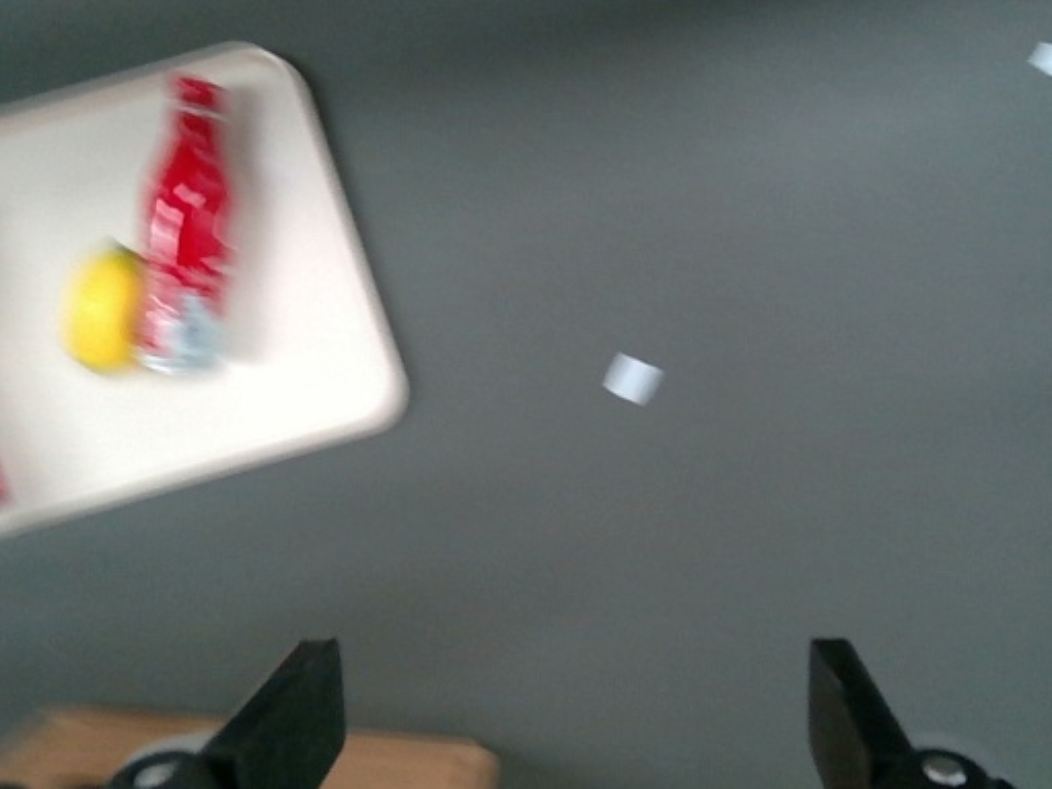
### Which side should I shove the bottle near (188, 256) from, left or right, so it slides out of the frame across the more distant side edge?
left

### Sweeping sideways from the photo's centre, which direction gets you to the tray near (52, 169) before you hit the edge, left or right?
left

